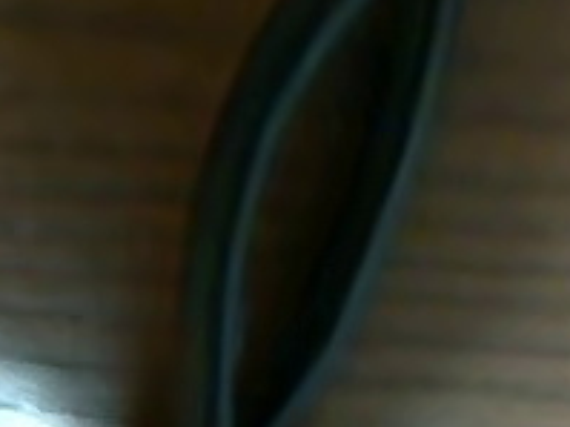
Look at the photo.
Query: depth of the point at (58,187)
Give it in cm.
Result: 7 cm
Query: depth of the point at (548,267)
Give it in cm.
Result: 8 cm
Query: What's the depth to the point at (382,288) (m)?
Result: 0.08 m
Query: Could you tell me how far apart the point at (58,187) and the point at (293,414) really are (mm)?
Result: 30 mm
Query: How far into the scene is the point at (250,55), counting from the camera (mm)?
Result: 70 mm
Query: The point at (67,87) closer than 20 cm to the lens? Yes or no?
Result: Yes
